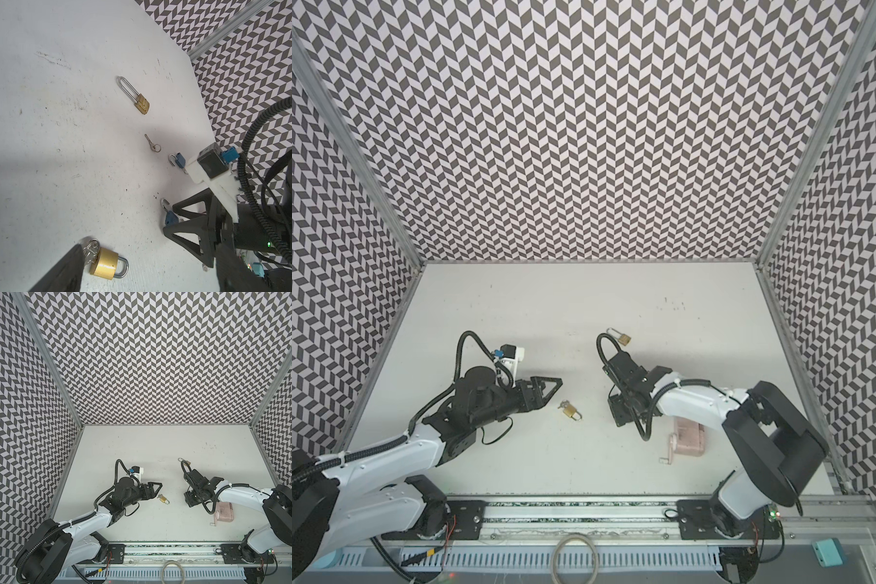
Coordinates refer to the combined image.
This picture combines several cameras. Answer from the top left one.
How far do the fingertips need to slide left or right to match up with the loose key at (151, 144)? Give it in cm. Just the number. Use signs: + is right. 1.1
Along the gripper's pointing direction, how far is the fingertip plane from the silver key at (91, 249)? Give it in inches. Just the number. 1.9
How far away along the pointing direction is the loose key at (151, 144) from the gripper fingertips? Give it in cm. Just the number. 22.3
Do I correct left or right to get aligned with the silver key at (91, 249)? left
